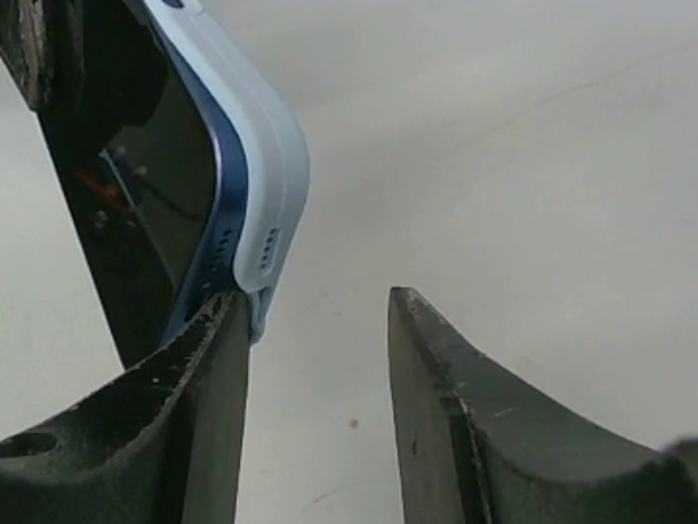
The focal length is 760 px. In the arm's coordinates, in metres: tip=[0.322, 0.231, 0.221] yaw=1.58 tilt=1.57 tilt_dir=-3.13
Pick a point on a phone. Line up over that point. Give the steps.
Phone: pixel (214, 189)
Where the gripper would land: (318, 302)
Offset right in the picture ≈ -0.014 m
Offset up in the picture ≈ 0.000 m
Picture right, in the arm's axes = (cos(yaw), sin(yaw)) = (cos(1.58), sin(1.58)) = (-0.009, 1.000)
Picture up, in the arm's axes = (-sin(yaw), cos(yaw)) = (-1.000, -0.009)
Move = offset right × picture right + offset up × picture up = -0.014 × (-0.009, 1.000) + 0.000 × (-1.000, -0.009) = (0.000, -0.014) m
Goal = tip + move = (0.322, 0.231) + (0.000, -0.014) = (0.322, 0.217) m
Length of the move = √(0.000² + (-0.014)²) = 0.014 m
Already lined up (within 0.02 m)? 0.014 < 0.02, so yes
